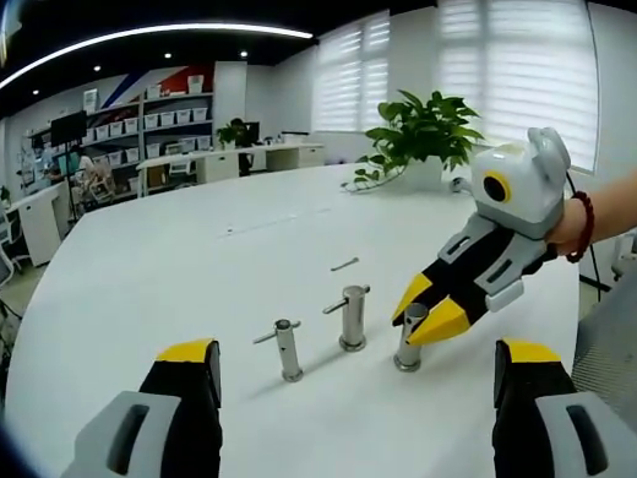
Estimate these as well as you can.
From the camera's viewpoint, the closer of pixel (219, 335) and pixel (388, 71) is pixel (219, 335).
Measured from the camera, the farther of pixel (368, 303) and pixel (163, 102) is pixel (163, 102).
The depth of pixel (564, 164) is 0.12 m.
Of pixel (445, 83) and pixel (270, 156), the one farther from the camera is pixel (270, 156).
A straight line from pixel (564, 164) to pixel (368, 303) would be 0.25 m long.
